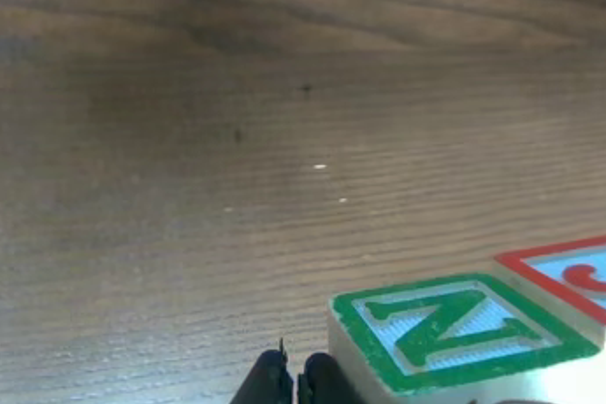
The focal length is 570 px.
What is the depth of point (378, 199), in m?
0.256
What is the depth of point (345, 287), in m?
0.246
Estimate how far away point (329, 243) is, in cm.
24.6
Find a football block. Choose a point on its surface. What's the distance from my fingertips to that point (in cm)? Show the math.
Where the fingertips would meet: at (293, 382), depth: about 9.5 cm
Football block: at (457, 355), depth: about 7.7 cm
Ahead = object depth - fingertip depth = 7.7 - 9.5 = -1.8 cm
Right of the fingertips: about 2.2 cm
Down from the fingertips: about -1.0 cm
Total distance = sqrt(ahead^2 + right^2 + down^2) = sqrt((-1.8)^2 + 2.2^2 + (-1.0)^2) = 3.0 cm
